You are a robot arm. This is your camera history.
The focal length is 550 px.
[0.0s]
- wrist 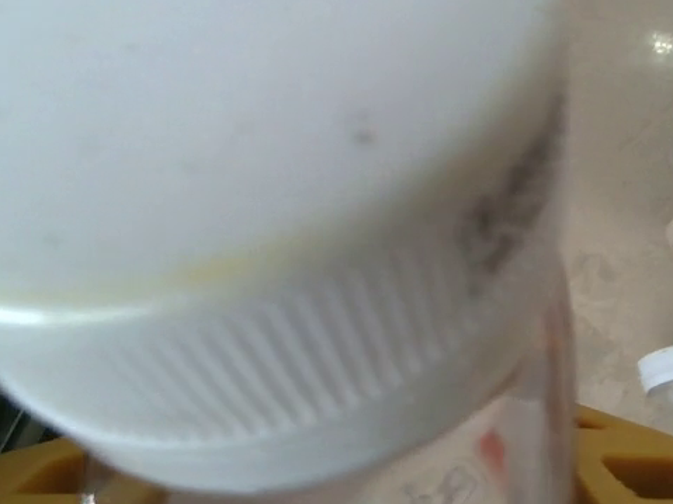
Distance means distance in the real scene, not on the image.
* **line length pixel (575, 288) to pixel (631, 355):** 57 millimetres.
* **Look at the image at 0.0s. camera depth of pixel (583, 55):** 421 millimetres.
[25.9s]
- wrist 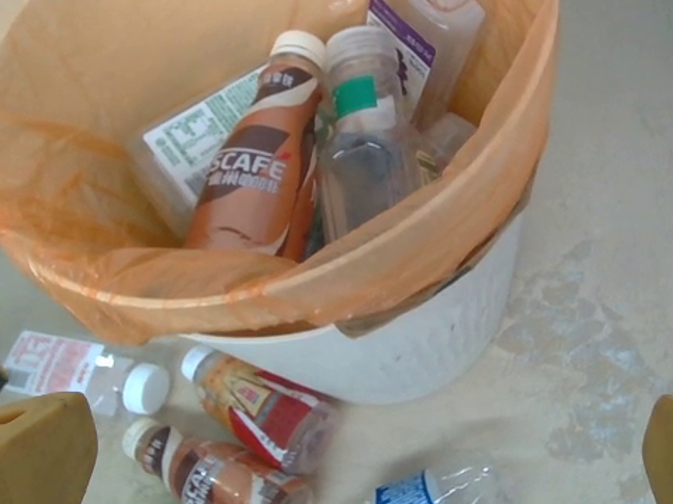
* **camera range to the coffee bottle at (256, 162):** 266 millimetres.
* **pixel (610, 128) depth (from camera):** 490 millimetres.
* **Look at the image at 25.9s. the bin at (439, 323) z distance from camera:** 273 millimetres.
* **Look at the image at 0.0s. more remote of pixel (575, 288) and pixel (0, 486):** Pixel (575, 288).
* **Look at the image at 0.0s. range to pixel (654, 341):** 326 millimetres.
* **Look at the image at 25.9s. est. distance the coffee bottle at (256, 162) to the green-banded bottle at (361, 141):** 55 millimetres.
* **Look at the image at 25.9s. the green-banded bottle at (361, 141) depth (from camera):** 281 millimetres.
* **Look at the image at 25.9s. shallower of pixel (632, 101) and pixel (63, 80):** Pixel (63, 80).
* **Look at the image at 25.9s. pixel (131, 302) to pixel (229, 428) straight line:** 269 millimetres.
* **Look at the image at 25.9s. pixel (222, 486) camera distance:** 394 millimetres.
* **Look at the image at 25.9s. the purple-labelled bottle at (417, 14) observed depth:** 284 millimetres.
